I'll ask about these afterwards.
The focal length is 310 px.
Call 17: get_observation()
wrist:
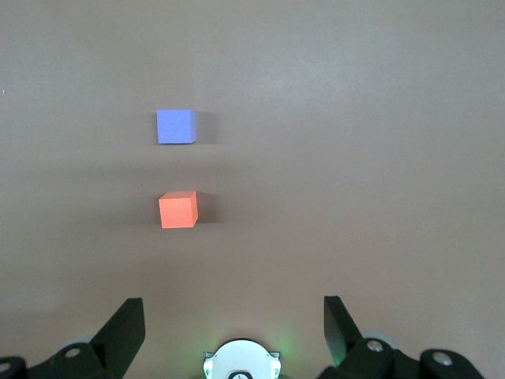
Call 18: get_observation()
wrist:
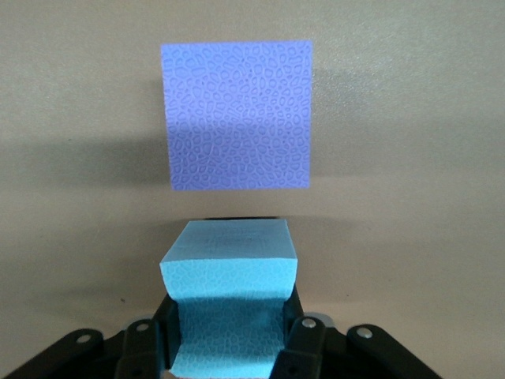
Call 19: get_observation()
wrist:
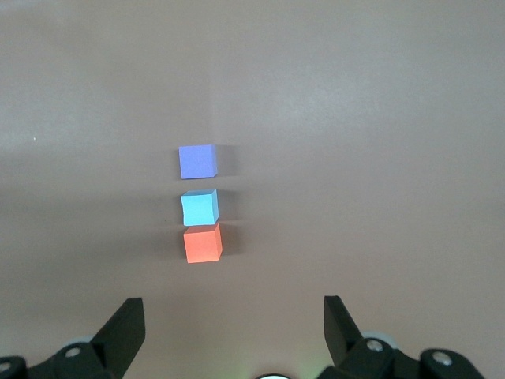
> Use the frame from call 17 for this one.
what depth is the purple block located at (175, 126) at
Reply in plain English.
The purple block located at (175, 126) sits about 0.560 m away.
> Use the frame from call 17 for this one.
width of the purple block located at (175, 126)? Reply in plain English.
Around 0.070 m, I'd say.
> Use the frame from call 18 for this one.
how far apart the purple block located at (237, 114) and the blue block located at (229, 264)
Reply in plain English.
roughly 0.066 m
